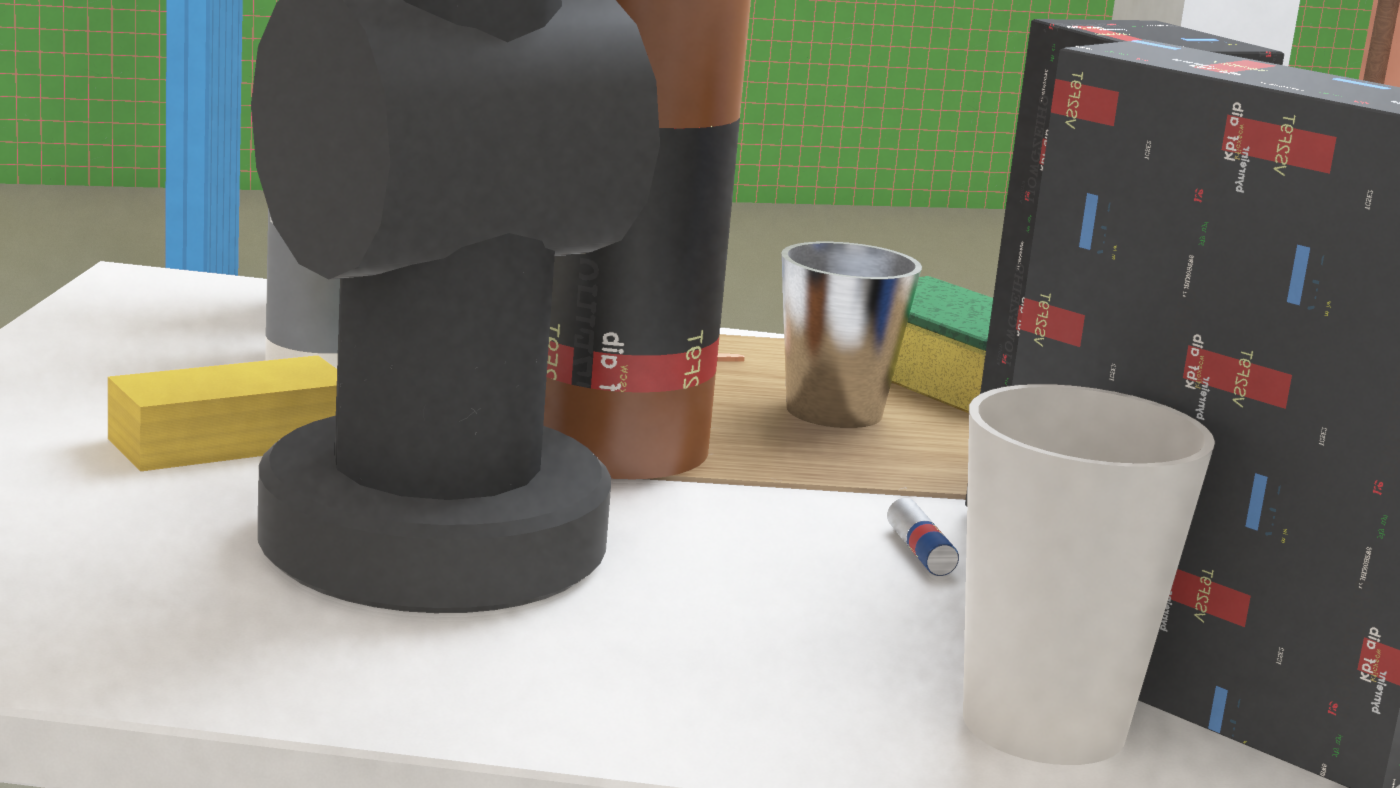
> Between the block @ <216, 410> and the battery @ <923, 537>, how far is it? Roughly is fine.
roughly 12 inches
> How far is the block @ <216, 410> from me, looking through this camera? Roughly is fine.
roughly 34 inches
> What distance separates the cup @ <843, 329> from point <620, 482>? Roughly is fine.
roughly 5 inches
> depth from camera for the cup @ <843, 329>
Roughly is fine.
roughly 38 inches
> Can you tell if the battery @ <923, 537> is more than 10 inches away from the camera? True or false?
true
